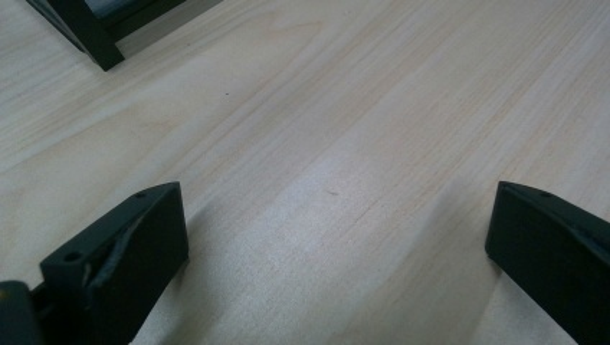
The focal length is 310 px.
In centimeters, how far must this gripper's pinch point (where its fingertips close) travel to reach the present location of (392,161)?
3.2

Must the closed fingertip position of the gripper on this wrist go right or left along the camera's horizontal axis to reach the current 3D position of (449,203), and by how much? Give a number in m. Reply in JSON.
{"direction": "right", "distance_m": 0.046}

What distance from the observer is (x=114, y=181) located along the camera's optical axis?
0.12m

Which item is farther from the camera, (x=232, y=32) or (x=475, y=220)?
(x=232, y=32)

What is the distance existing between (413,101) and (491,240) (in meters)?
0.07

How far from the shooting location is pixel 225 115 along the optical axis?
0.14 m

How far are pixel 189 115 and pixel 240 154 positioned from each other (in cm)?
3.3

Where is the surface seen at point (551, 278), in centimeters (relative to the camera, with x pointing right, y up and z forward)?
(5.6, -2.4, 7.1)

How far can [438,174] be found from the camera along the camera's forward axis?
0.12 m

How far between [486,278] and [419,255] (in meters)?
0.02

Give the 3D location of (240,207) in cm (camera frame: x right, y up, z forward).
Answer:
(-2.5, -1.3, 12.0)

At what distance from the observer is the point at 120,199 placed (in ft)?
0.40

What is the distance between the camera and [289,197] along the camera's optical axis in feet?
0.40

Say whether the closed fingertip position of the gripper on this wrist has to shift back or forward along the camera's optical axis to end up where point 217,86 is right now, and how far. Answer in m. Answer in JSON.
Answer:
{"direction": "forward", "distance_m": 0.034}

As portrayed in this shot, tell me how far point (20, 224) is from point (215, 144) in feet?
0.25

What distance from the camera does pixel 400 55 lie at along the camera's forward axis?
15.6cm

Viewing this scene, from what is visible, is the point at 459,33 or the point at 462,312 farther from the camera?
the point at 459,33

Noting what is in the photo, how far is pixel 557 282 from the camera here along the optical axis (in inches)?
2.74

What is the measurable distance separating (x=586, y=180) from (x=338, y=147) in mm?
97

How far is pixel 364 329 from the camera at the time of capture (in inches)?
3.91

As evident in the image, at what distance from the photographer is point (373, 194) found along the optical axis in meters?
0.12

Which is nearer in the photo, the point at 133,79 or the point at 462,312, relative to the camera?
the point at 462,312

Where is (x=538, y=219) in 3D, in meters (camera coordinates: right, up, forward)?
(0.055, -0.011, 0.073)

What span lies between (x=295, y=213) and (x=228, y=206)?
0.03 meters

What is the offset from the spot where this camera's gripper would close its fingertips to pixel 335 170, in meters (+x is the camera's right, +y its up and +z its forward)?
(0.003, 0.008, 0.013)
